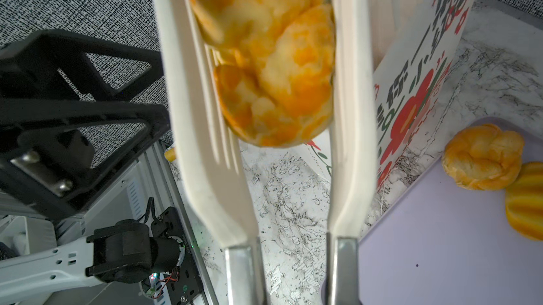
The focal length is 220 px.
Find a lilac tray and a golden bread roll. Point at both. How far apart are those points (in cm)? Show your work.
Lilac tray: at (480, 300), depth ≈ 28.2 cm
Golden bread roll: at (482, 159), depth ≈ 28.5 cm
Offset in the image plane ≈ 17.2 cm
Depth offset = 28.5 − 28.2 = 0.3 cm
Total distance = √(offset in the image plane² + depth offset²) = √(17.2² + 0.3²) = 17.2 cm
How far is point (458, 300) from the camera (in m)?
0.29
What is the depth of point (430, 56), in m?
0.20
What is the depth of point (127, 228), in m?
0.37
